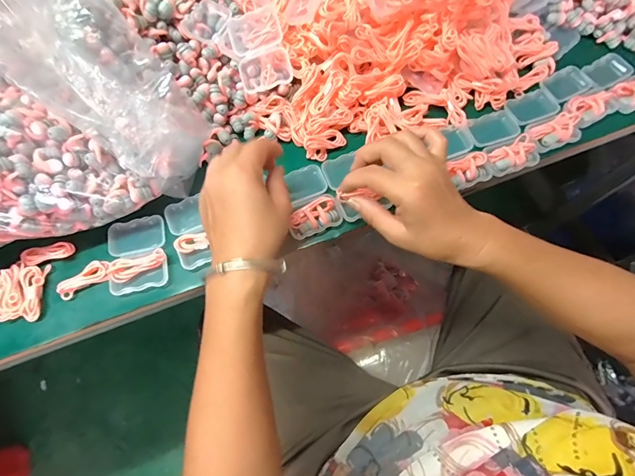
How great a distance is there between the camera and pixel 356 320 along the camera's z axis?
34.76 inches

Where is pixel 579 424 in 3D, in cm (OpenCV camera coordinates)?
(20.2, 14.4, 27.8)

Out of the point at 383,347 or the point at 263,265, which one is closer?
the point at 263,265

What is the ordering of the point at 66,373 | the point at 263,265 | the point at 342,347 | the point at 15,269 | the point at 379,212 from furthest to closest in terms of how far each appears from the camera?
the point at 66,373
the point at 342,347
the point at 15,269
the point at 379,212
the point at 263,265

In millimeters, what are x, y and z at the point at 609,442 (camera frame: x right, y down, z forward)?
(202, 141, 248)

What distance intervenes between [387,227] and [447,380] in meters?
0.218

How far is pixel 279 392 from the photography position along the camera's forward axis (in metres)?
0.439

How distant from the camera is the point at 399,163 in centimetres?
30.0

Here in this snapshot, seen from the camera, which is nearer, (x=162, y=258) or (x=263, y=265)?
(x=263, y=265)

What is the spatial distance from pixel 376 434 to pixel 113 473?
90.9 cm

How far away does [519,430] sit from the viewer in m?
0.304

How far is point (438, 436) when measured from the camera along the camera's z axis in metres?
0.343

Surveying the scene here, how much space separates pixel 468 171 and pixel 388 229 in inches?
5.36

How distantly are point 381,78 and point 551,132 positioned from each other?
19.6 centimetres

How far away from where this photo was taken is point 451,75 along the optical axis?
0.427m

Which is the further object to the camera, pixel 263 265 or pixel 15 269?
pixel 15 269

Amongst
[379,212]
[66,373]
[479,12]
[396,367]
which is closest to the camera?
[379,212]

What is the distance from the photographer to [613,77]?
44.7 centimetres

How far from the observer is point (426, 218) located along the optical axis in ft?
0.943

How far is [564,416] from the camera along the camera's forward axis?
29.6 cm

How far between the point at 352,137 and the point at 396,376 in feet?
1.130

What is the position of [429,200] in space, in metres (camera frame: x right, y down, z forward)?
(0.089, -0.030, 0.285)

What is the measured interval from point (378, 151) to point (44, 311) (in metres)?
0.348
